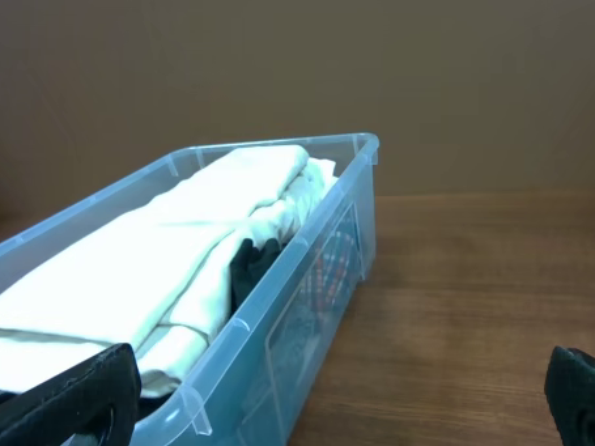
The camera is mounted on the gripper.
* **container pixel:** column 292, row 284
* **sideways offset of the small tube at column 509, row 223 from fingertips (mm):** Not visible
